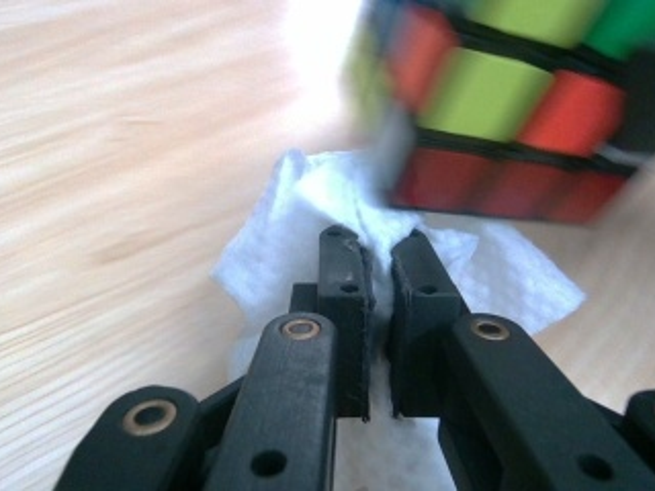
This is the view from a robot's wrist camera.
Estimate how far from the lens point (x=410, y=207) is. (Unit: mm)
Approximately 91 millimeters

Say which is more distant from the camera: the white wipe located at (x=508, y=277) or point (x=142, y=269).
Point (x=142, y=269)

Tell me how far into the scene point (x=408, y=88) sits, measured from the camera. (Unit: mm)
Approximately 89 millimeters

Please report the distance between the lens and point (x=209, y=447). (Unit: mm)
Approximately 63 millimeters

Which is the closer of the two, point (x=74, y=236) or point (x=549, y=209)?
Point (x=549, y=209)

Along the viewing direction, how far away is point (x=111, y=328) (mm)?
Approximately 135 millimeters

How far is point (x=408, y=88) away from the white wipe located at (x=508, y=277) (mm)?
Approximately 56 millimeters

